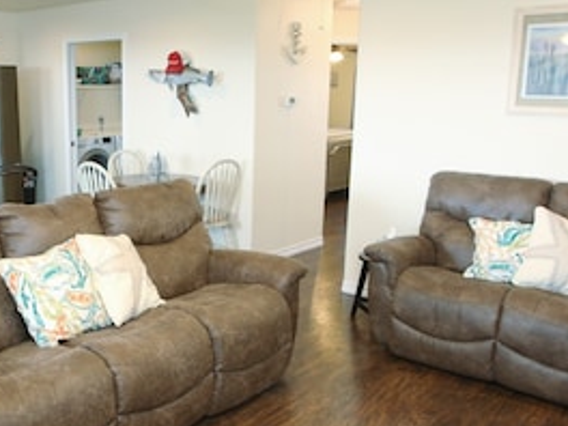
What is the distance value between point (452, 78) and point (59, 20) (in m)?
4.28

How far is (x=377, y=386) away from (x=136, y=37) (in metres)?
3.96

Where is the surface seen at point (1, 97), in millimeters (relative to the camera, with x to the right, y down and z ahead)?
(-2971, -1208, 6046)

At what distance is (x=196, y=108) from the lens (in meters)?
5.44

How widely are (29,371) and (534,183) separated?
311cm

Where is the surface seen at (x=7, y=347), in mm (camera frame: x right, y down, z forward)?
(-1224, 595, 2549)

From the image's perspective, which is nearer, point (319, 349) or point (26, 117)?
point (319, 349)

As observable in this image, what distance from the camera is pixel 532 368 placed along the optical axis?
337cm

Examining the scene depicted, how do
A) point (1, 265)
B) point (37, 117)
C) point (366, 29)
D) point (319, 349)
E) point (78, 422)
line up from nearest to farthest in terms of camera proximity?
point (78, 422) < point (1, 265) < point (319, 349) < point (366, 29) < point (37, 117)

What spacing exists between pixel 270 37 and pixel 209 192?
1.38m

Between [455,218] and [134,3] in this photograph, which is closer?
[455,218]

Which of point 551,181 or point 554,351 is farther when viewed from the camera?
point 551,181

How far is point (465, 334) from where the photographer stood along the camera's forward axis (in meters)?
3.51

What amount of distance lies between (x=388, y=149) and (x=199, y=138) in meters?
1.71

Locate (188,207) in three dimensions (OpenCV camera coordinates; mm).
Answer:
(-584, -31, 3593)

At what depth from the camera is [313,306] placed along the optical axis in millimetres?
4613

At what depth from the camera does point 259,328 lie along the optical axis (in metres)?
3.04

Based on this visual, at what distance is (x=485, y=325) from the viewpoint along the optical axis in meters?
3.46

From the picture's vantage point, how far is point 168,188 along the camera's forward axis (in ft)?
11.7

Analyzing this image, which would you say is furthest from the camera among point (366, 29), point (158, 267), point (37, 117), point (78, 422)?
point (37, 117)

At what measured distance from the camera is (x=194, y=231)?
3.59 meters

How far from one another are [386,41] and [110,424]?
3.30m

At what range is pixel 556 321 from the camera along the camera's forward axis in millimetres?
3301
